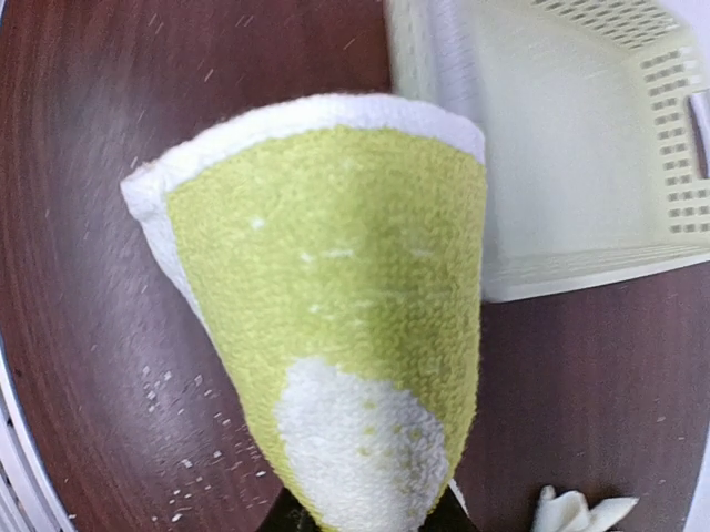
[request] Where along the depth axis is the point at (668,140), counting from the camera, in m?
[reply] ~0.279 meters.
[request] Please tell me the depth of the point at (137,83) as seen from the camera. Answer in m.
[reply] ~0.178 meters.
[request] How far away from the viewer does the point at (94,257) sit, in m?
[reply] ~0.175 meters.
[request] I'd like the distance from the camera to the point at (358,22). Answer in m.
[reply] ~0.208 meters.
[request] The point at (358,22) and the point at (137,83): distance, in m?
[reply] ~0.143 meters.
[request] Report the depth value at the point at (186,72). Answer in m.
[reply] ~0.185 meters.
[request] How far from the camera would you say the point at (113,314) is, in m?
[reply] ~0.179 meters.
